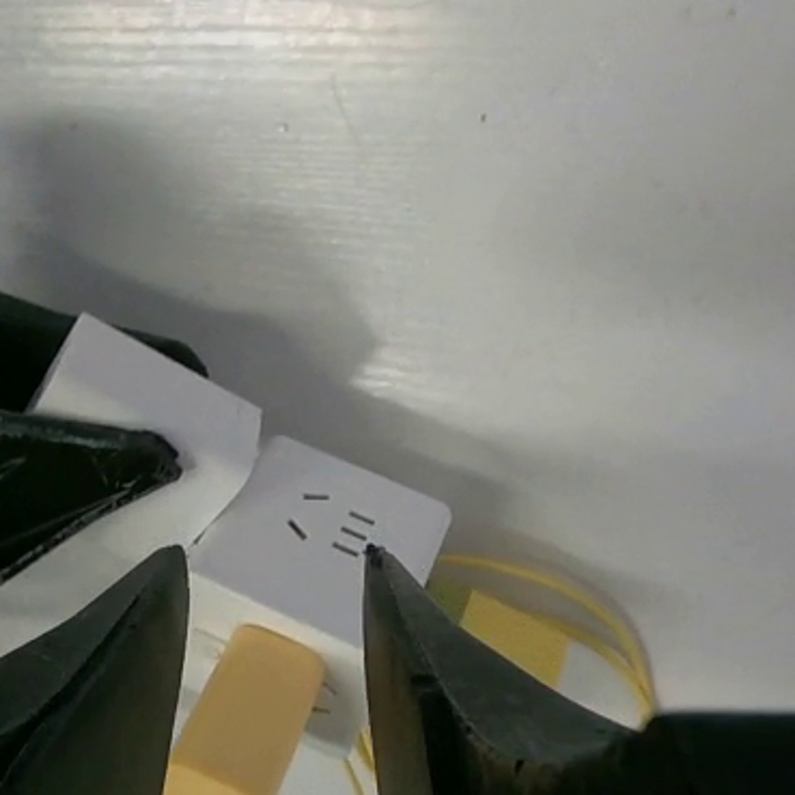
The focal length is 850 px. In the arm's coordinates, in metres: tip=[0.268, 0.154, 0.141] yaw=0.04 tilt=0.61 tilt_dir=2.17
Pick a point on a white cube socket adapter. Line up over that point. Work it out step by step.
White cube socket adapter: pixel (276, 565)
Spot straight below the gripper: (436, 377)
Error right in the picture: about -0.022 m
Error up in the picture: about -0.032 m
Picture right, in the arm's axes = (cos(yaw), sin(yaw)) = (cos(0.04), sin(0.04)) = (0.999, 0.040)
Picture up, in the arm's axes = (-sin(yaw), cos(yaw)) = (-0.040, 0.999)
Move = error right * picture right + error up * picture up = -0.022 * (0.999, 0.040) + (-0.032) * (-0.040, 0.999) = (-0.021, -0.033) m
New position = tip + move = (0.268, 0.154) + (-0.021, -0.033) = (0.247, 0.121) m
Distance to move = sqrt((-0.021)^2 + (-0.033)^2) = 0.039 m
Lined up before moving (within 0.02 m)? 0.039 >= 0.02, so no
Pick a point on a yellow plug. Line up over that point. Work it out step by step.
Yellow plug: pixel (244, 731)
Spot straight below the gripper: (436, 377)
Error right in the picture: about -0.016 m
Error up in the picture: about -0.056 m
Picture right, in the arm's axes = (cos(yaw), sin(yaw)) = (cos(0.04), sin(0.04)) = (0.999, 0.040)
Picture up, in the arm's axes = (-sin(yaw), cos(yaw)) = (-0.040, 0.999)
Move = error right * picture right + error up * picture up = -0.016 * (0.999, 0.040) + (-0.056) * (-0.040, 0.999) = (-0.014, -0.057) m
New position = tip + move = (0.268, 0.154) + (-0.014, -0.057) = (0.254, 0.097) m
Distance to move = sqrt((-0.014)^2 + (-0.057)^2) = 0.059 m
Lined up before moving (within 0.02 m)? 0.059 >= 0.02, so no
